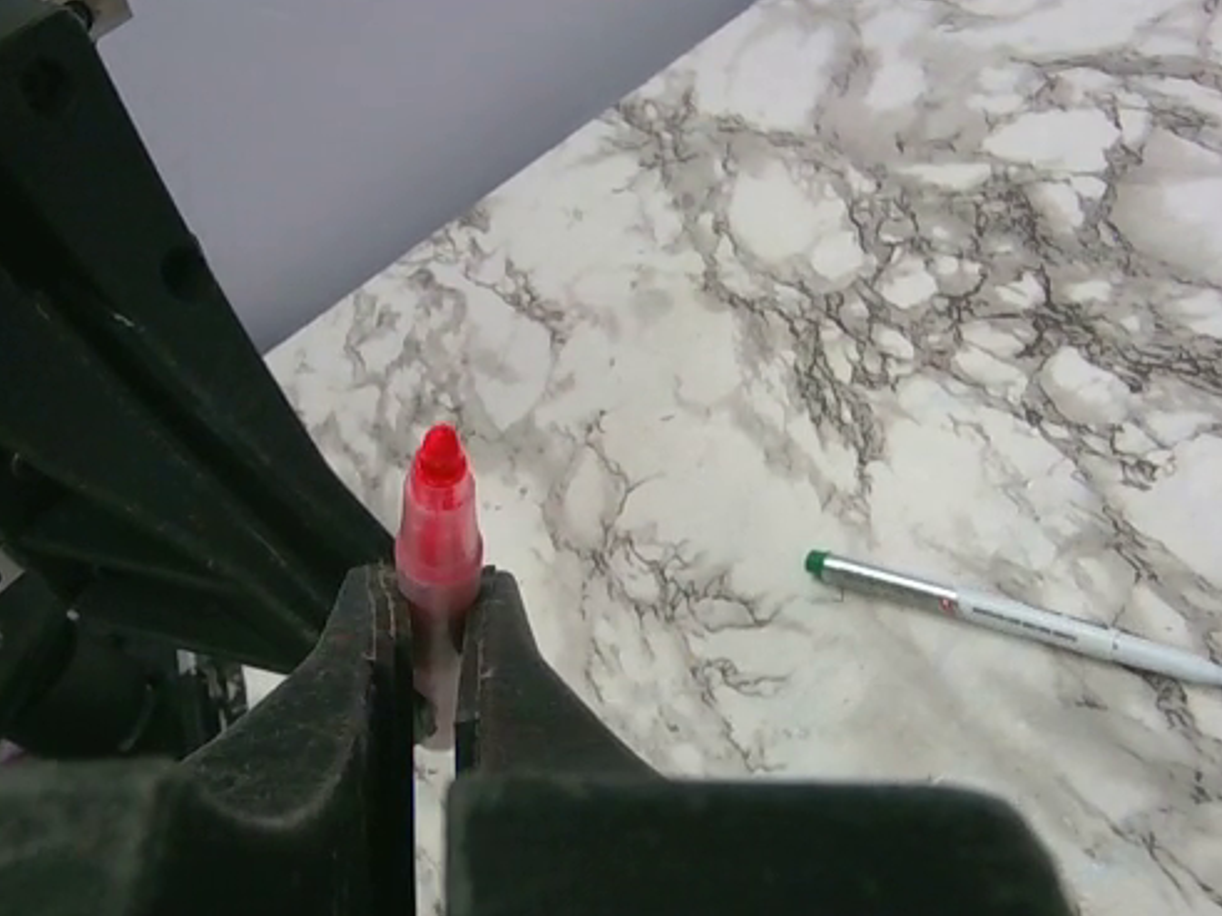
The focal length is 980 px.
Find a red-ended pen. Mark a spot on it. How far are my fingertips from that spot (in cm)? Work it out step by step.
Where the fingertips would meet: pixel (444, 595), depth ≈ 14.9 cm
Red-ended pen: pixel (439, 533), depth ≈ 11.5 cm
Ahead = object depth − fingertip depth = 11.5 − 14.9 = -3.4 cm
Right of the fingertips ≈ 0.1 cm
Down from the fingertips ≈ -1.2 cm
Total distance = √(ahead² + right² + down²) = √((-3.4)² + 0.1² + (-1.2)²) = 3.6 cm
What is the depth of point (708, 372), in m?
0.450
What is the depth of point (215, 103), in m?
0.613
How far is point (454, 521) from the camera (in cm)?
11.3
